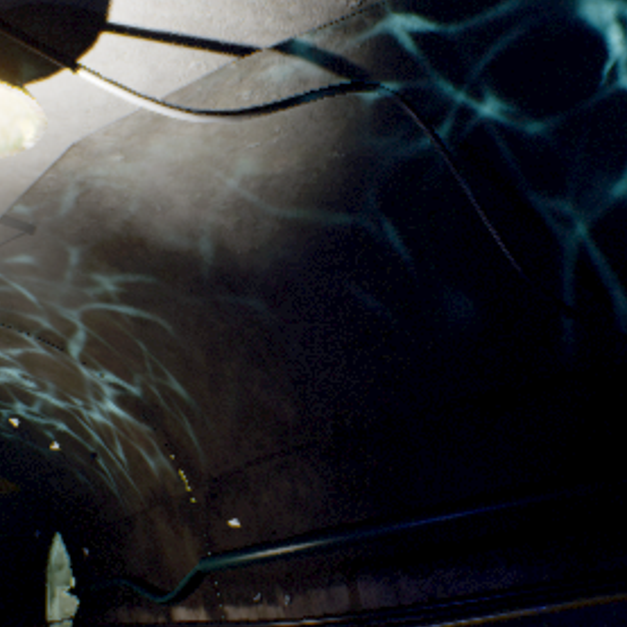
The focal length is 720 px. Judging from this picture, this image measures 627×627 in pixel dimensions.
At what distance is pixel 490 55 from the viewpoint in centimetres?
355

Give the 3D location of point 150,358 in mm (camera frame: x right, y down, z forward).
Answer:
(-1217, 349, 5336)

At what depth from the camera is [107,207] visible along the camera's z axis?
4.26 metres

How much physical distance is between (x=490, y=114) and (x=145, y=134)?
1.77m

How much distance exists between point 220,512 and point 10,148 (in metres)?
3.65

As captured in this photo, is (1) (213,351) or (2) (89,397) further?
(2) (89,397)

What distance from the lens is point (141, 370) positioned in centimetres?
554

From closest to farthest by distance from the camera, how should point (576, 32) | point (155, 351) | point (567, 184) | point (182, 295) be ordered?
point (576, 32) → point (567, 184) → point (182, 295) → point (155, 351)

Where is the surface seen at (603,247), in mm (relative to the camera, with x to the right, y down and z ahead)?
(1592, -351, 4052)

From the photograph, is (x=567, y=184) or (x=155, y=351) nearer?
(x=567, y=184)

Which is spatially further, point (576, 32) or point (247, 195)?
point (247, 195)

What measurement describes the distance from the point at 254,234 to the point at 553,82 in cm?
177

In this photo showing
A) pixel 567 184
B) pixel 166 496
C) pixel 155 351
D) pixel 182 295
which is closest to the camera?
pixel 567 184

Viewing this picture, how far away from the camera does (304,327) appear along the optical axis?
4.48 meters

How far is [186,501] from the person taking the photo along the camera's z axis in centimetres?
611

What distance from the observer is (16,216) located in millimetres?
4345

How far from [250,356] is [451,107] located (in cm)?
203

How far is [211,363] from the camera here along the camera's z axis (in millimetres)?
4971

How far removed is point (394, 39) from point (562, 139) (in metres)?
1.06

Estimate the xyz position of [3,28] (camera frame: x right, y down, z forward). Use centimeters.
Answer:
(-115, -104, 269)

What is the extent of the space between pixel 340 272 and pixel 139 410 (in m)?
2.62

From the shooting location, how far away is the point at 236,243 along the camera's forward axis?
4.30m

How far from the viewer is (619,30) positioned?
3.48 meters
